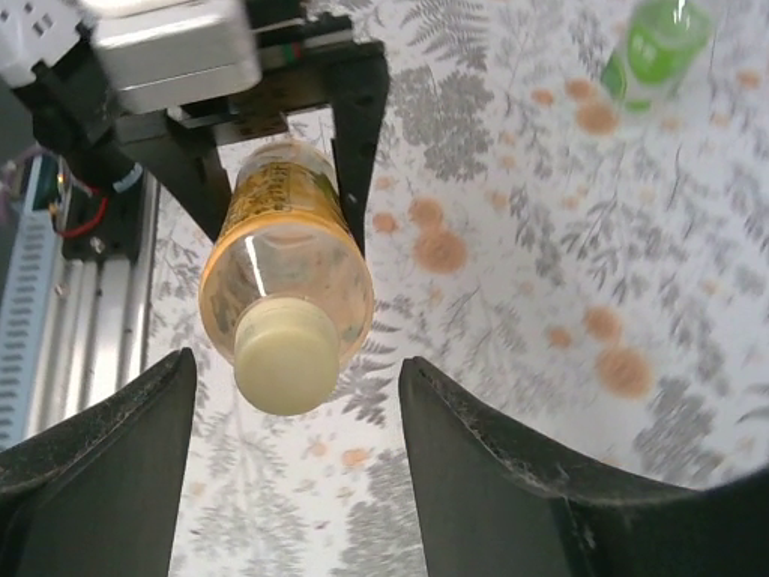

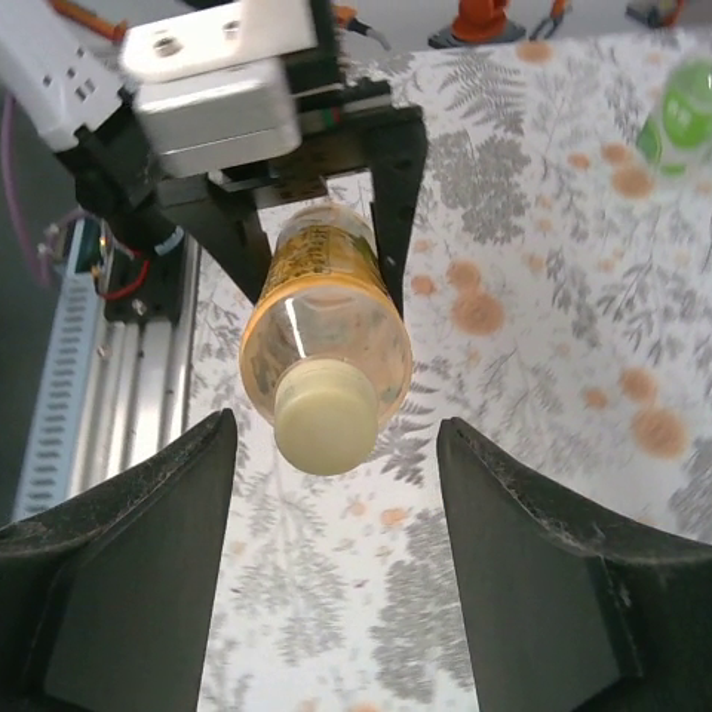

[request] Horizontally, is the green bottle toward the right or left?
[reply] Right
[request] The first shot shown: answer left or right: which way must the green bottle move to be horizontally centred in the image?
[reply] Left
